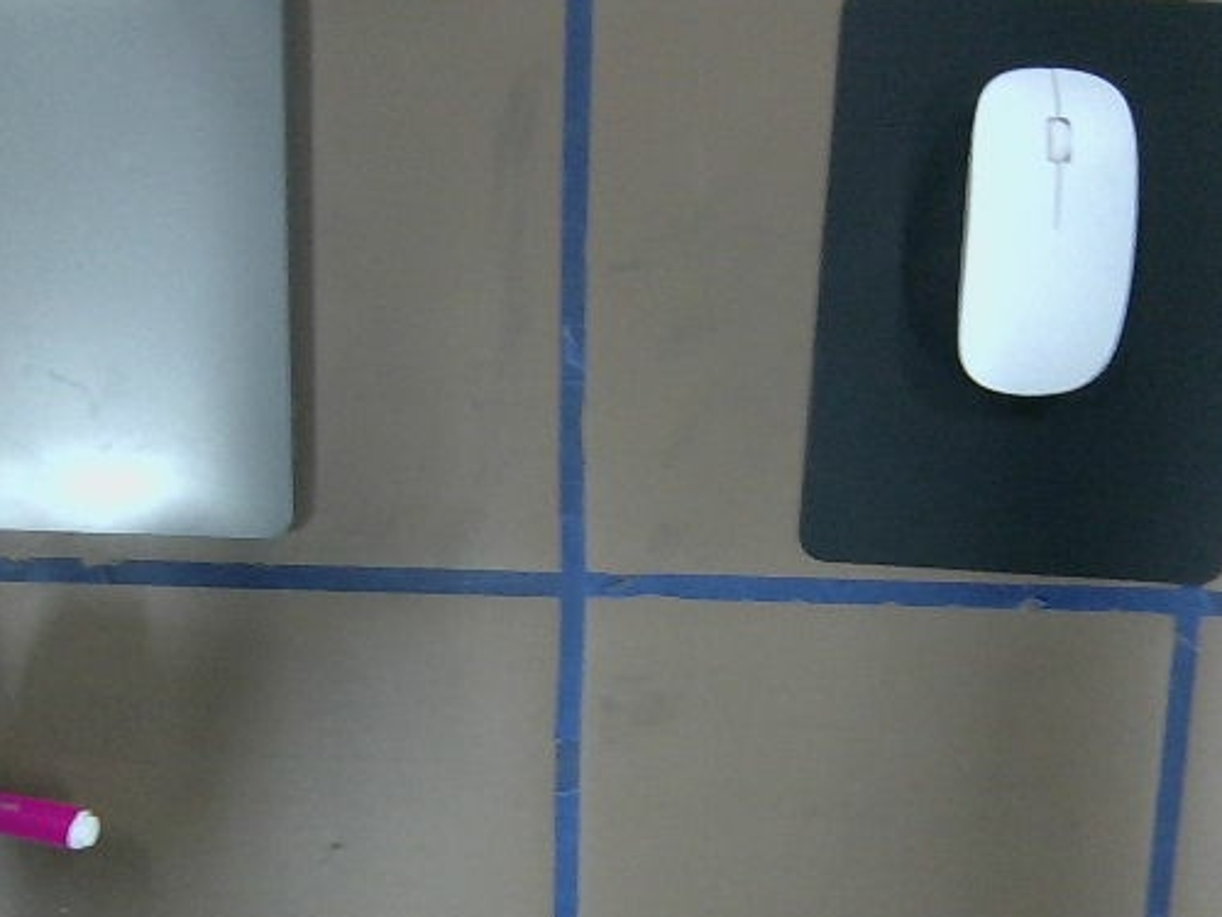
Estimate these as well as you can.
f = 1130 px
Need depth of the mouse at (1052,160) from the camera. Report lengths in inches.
It's 15.2 inches away.
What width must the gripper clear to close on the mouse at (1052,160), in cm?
About 6.0 centimetres, judging by the image.
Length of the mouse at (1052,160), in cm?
My estimate is 11.3 centimetres.
